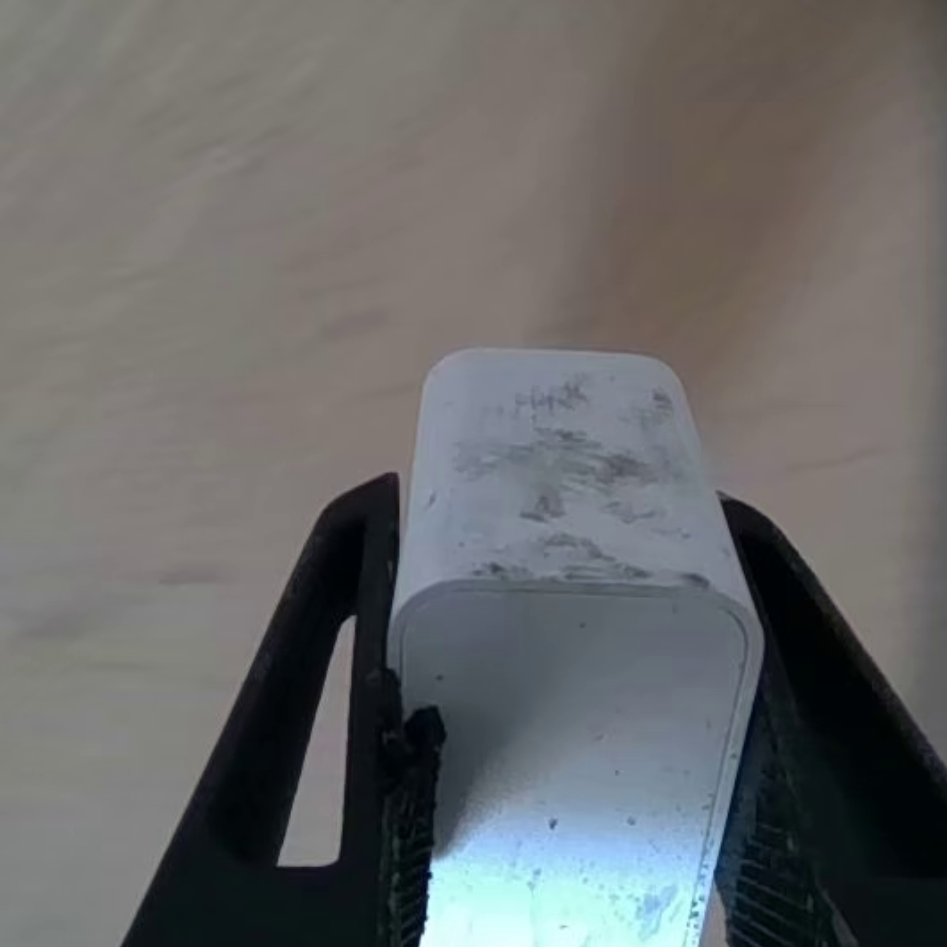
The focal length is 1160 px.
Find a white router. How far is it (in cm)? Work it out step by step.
Location: (575, 625)
Endpoints: (437, 708), (751, 708)
Size in the image = 751 - 437 = 314 px
True size ≈ 2.5 cm
Distance from the camera = focal length × true size / size in the image = 1160 × 2.5 / 314 = 9.2 cm
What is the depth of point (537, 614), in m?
0.09
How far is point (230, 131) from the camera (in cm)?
15.3
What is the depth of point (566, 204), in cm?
15.7
